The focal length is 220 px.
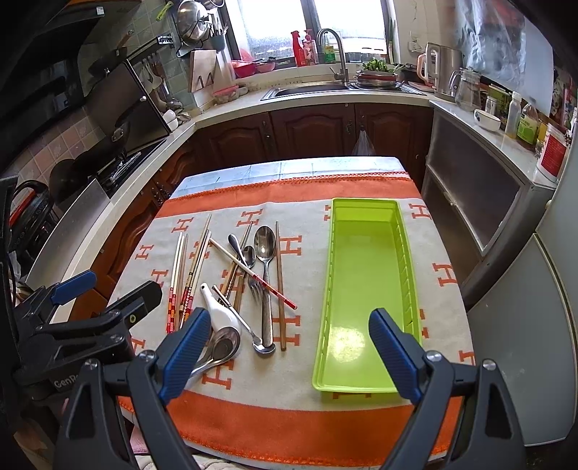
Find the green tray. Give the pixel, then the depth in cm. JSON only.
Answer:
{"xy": [346, 343], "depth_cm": 25.3}

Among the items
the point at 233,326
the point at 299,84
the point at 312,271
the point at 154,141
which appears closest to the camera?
the point at 233,326

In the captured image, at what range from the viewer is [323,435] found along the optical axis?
18.1 cm

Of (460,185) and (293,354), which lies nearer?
(293,354)

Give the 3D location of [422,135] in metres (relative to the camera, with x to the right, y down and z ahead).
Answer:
(0.615, -0.527, 0.794)

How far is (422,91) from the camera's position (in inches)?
29.84

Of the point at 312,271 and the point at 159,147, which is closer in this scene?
the point at 312,271

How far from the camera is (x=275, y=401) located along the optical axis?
8.62 inches

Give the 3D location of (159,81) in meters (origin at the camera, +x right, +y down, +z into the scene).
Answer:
(-0.662, -0.847, 0.726)

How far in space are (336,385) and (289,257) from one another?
0.686ft

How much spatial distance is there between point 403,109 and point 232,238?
892 millimetres

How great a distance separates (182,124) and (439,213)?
128.5 cm

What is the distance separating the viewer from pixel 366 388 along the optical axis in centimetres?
20.8

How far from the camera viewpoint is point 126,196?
0.48m

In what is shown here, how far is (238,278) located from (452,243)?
864mm

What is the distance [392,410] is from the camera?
184mm

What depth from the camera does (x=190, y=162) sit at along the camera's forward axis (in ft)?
2.74

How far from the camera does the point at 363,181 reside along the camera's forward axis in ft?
1.53
